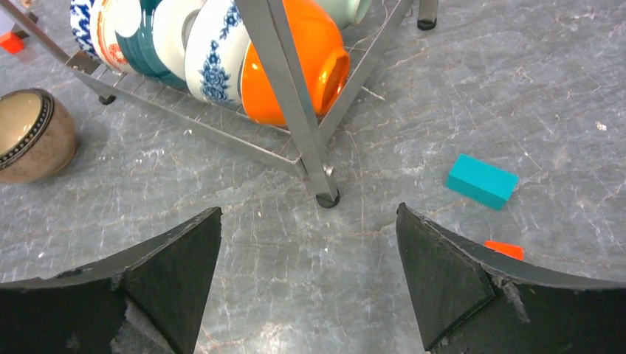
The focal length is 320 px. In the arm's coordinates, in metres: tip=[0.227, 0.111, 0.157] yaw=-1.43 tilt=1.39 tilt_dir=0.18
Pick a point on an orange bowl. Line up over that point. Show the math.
Orange bowl: at (322, 54)
Spot straight below the gripper: (349, 277)
Offset right in the image ≈ 0.004 m
Offset up in the image ≈ 0.147 m
Image right, in the arm's axes = (cos(yaw), sin(yaw)) = (cos(-1.43), sin(-1.43)) = (0.140, -0.990)
Image up, in the arm's axes = (-sin(yaw), cos(yaw)) = (0.990, 0.140)
Move = offset right * image right + offset up * image up = 0.004 * (0.140, -0.990) + 0.147 * (0.990, 0.140) = (0.146, 0.017) m
Goal = tip + move = (0.227, 0.111) + (0.146, 0.017) = (0.373, 0.128) m
Distance to move = sqrt(0.146^2 + 0.017^2) = 0.147 m
Lined up to begin with (within 0.02 m)? 0.147 >= 0.02, so no
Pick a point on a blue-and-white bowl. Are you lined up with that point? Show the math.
Blue-and-white bowl: at (218, 40)
Spot straight below the gripper: (349, 277)
Offset right in the image ≈ -0.083 m
Offset up in the image ≈ 0.172 m
Image right, in the arm's axes = (cos(yaw), sin(yaw)) = (cos(-1.43), sin(-1.43)) = (0.140, -0.990)
Image up, in the arm's axes = (-sin(yaw), cos(yaw)) = (0.990, 0.140)
Move = offset right * image right + offset up * image up = -0.083 * (0.140, -0.990) + 0.172 * (0.990, 0.140) = (0.159, 0.106) m
Goal = tip + move = (0.227, 0.111) + (0.159, 0.106) = (0.386, 0.217) m
Distance to move = sqrt(0.159^2 + 0.106^2) = 0.191 m
Lined up (within 0.02 m)? 0.191 >= 0.02, so no
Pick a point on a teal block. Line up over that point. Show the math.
Teal block: at (479, 181)
Spot straight below the gripper: (349, 277)
Offset right in the image ≈ 0.118 m
Offset up in the image ≈ 0.068 m
Image right, in the arm's axes = (cos(yaw), sin(yaw)) = (cos(-1.43), sin(-1.43)) = (0.140, -0.990)
Image up, in the arm's axes = (-sin(yaw), cos(yaw)) = (0.990, 0.140)
Move = offset right * image right + offset up * image up = 0.118 * (0.140, -0.990) + 0.068 * (0.990, 0.140) = (0.084, -0.107) m
Goal = tip + move = (0.227, 0.111) + (0.084, -0.107) = (0.311, 0.004) m
Distance to move = sqrt(0.084^2 + (-0.107)^2) = 0.136 m
Lined up to begin with (within 0.02 m)? 0.136 >= 0.02, so no
